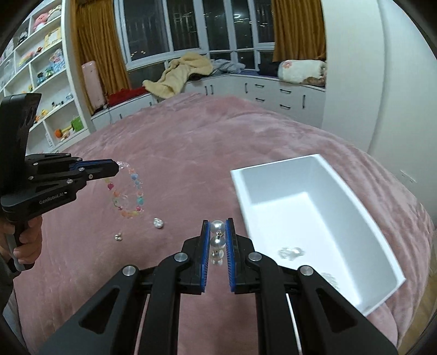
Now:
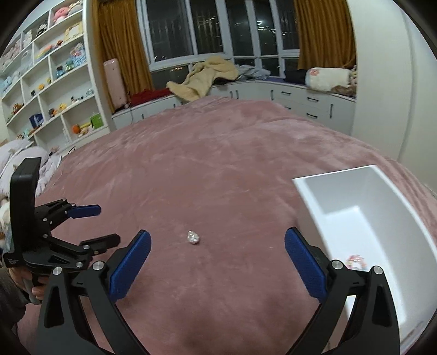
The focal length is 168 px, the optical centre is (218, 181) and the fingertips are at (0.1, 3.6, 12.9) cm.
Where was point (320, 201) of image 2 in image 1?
[252, 191]
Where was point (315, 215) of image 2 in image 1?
[244, 204]
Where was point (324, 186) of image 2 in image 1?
[260, 176]
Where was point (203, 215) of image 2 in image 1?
[167, 205]
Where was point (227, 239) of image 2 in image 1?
[185, 224]
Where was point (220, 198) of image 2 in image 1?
[181, 190]
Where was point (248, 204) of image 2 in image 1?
[204, 194]
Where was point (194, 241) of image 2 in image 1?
[158, 226]
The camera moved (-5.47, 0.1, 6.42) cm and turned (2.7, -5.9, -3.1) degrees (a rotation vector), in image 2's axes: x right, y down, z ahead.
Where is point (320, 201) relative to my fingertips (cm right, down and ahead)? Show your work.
Match in image 1: (252, 191)
Lens distortion: too large to triangulate
Depth by eye ≈ 25.0 cm
Right of the camera ≈ 17.6 cm
Down from the camera ≈ 3.5 cm
From the fingertips = (right, down, depth) - fingertips = (17.6, 3.5, 25.0) - (0.1, 3.6, 12.9) = (17.5, -0.1, 12.1) cm
Is that point where the fingertips would close? no
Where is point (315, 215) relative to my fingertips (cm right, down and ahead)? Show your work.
Match in image 1: (244, 204)
Lens distortion: too large to triangulate
Depth by eye ≈ 17.0 cm
Right of the camera ≈ 11.3 cm
Down from the camera ≈ 3.9 cm
From the fingertips = (right, down, depth) - fingertips = (11.3, 3.9, 17.0) - (0.1, 3.6, 12.9) = (11.2, 0.3, 4.1) cm
Is that point where the fingertips would close? no
